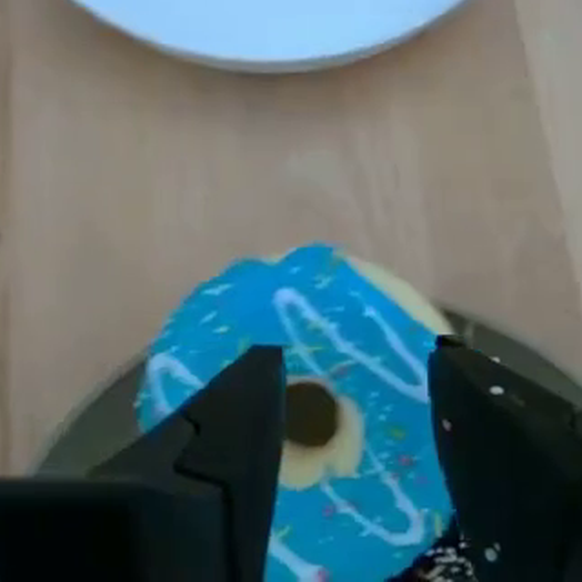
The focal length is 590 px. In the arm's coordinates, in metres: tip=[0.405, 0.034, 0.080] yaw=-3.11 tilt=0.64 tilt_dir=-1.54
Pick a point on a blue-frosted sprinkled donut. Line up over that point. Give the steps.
Blue-frosted sprinkled donut: pixel (359, 524)
Going straight down, the gripper lands at: (348, 368)
Offset right in the image ≈ 0.003 m
Offset up in the image ≈ -0.034 m
Image right, in the arm's axes = (cos(yaw), sin(yaw)) = (cos(-3.11), sin(-3.11)) = (-1.000, -0.032)
Image up, in the arm's axes = (-sin(yaw), cos(yaw)) = (0.032, -1.000)
Move = offset right × image right + offset up × image up = 0.003 × (-1.000, -0.032) + (-0.034) × (0.032, -1.000) = (-0.004, 0.034) m
New position = tip + move = (0.405, 0.034) + (-0.004, 0.034) = (0.401, 0.068) m
Distance to move = √((-0.004)² + 0.034²) = 0.034 m
Lined up already (within 0.02 m)? 0.034 ≥ 0.02, so no
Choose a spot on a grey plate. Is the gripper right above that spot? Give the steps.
Grey plate: pixel (97, 430)
Going straight down, the gripper lands at: (348, 368)
Offset right in the image ≈ -0.072 m
Offset up in the image ≈ -0.014 m
Image right, in the arm's axes = (cos(yaw), sin(yaw)) = (cos(-3.11), sin(-3.11)) = (-1.000, -0.032)
Image up, in the arm's axes = (-sin(yaw), cos(yaw)) = (0.032, -1.000)
Move = offset right × image right + offset up × image up = -0.072 × (-1.000, -0.032) + (-0.014) × (0.032, -1.000) = (0.072, 0.016) m
New position = tip + move = (0.405, 0.034) + (0.072, 0.016) = (0.477, 0.050) m
Distance to move = √(0.072² + 0.016²) = 0.074 m
Lined up (within 0.02 m)? 0.074 ≥ 0.02, so no
